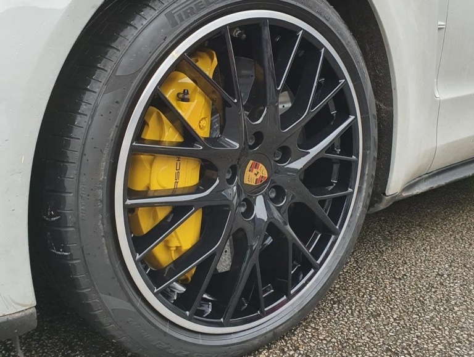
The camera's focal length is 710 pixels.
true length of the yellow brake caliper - 38 centimeters
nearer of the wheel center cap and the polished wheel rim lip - the polished wheel rim lip
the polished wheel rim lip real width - 52 centimeters
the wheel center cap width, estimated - 7 centimeters
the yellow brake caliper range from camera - 120 centimeters
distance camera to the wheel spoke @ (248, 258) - 130 centimeters
